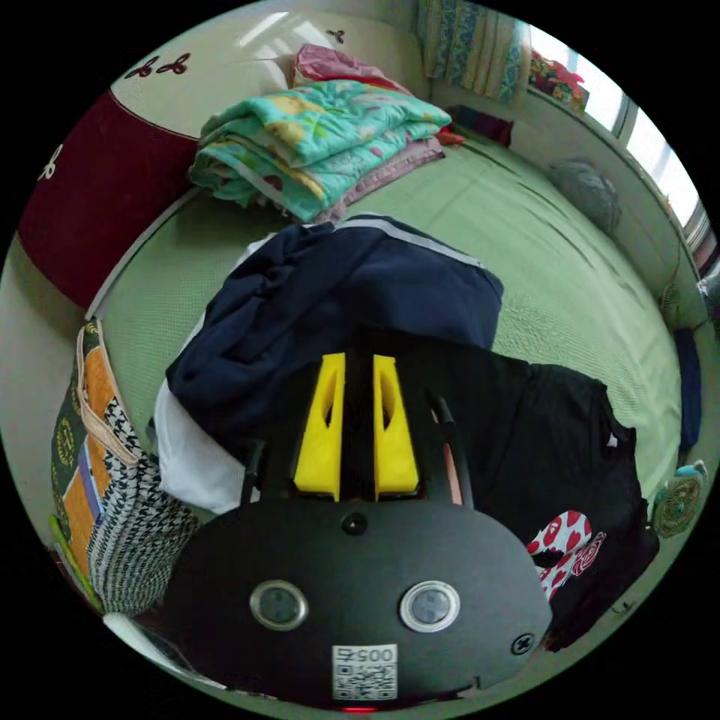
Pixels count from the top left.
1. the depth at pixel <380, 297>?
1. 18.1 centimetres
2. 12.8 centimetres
1. 18.1 centimetres
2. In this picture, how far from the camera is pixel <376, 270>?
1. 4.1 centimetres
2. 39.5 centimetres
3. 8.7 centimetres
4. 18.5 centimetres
4. 18.5 centimetres
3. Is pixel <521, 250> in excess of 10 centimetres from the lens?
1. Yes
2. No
1. Yes
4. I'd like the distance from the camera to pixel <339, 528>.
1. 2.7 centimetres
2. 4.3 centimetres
2. 4.3 centimetres
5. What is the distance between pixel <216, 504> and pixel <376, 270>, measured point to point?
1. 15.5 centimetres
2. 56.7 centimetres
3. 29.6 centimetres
3. 29.6 centimetres
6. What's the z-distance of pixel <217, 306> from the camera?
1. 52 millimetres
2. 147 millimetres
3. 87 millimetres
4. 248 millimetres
2. 147 millimetres
